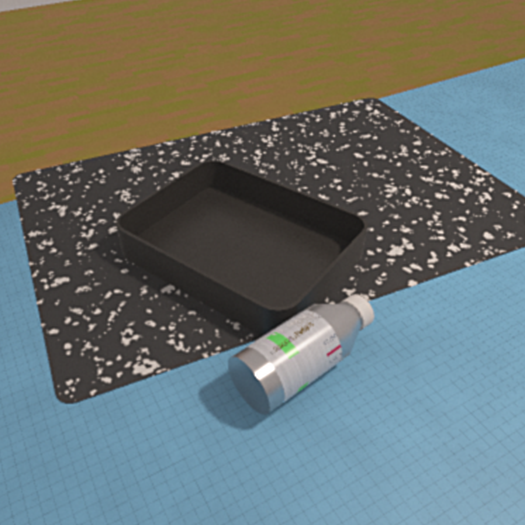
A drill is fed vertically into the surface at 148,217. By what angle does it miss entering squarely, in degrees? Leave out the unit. 89
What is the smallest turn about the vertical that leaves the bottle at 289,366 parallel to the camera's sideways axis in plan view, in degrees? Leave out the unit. 40
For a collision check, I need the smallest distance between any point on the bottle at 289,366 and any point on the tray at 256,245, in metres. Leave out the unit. 0.004
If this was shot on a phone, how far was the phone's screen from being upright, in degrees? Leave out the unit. 41
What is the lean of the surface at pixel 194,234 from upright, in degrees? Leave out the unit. 90
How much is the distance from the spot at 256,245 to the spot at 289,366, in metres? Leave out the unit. 0.200
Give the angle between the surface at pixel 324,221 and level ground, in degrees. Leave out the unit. 89
